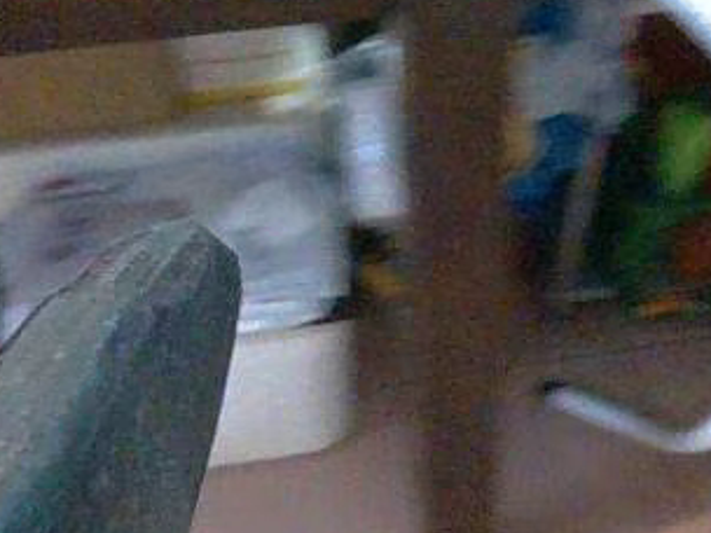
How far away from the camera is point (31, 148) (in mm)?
992

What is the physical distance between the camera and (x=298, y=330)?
2.931ft

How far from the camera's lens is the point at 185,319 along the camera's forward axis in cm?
8.7

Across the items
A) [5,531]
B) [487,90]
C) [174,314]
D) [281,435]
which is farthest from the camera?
[281,435]

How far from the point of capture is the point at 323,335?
0.909 metres

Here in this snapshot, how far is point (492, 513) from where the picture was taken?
0.802 m

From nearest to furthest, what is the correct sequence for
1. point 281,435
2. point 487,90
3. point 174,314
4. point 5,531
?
1. point 5,531
2. point 174,314
3. point 487,90
4. point 281,435

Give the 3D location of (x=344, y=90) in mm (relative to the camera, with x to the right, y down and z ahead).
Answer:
(-9, -184, 980)

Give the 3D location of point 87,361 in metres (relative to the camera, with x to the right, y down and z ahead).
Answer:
(-0.020, 0.007, 0.072)

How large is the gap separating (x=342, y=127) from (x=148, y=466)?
0.921m

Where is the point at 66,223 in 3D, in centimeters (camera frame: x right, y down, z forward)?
(-27.7, -4.4, 94.2)

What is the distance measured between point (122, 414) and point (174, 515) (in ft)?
0.054

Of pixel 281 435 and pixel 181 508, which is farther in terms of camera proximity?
pixel 281 435

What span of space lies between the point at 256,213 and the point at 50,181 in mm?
232

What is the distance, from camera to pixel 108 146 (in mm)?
990

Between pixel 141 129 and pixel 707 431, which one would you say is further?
pixel 141 129

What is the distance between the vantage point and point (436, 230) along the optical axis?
0.581 meters

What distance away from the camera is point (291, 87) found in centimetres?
106.6

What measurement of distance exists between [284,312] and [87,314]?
795 mm

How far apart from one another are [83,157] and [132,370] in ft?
3.162

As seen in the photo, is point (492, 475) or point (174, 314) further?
point (492, 475)

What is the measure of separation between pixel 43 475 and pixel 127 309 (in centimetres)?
1.9

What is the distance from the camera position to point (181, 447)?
0.086 m
